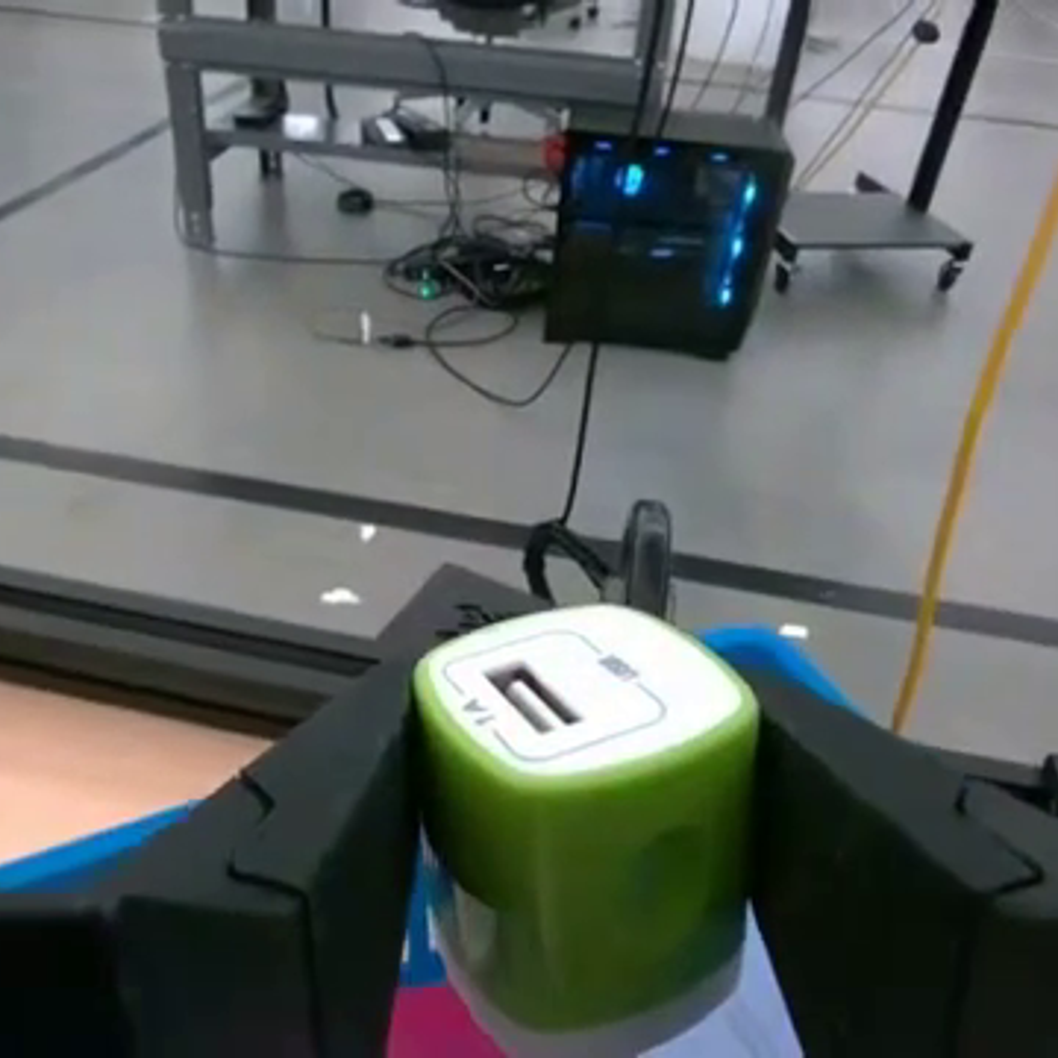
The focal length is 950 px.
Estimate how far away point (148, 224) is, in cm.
263.8
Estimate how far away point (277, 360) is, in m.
2.06
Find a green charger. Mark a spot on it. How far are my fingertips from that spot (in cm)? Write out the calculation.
Where the fingertips would meet: pixel (566, 697), depth ~ 10.9 cm
Green charger: pixel (583, 715), depth ~ 8.4 cm
Forward = object depth - fingertip depth = 8.4 - 10.9 = -2.5 cm
Right of the fingertips ~ -0.1 cm
Down from the fingertips ~ -0.3 cm
Distance = sqrt(forward**2 + right**2 + down**2) = sqrt((-2.5)**2 + (-0.1)**2 + (-0.3)**2) = 2.5 cm
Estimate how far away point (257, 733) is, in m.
0.22
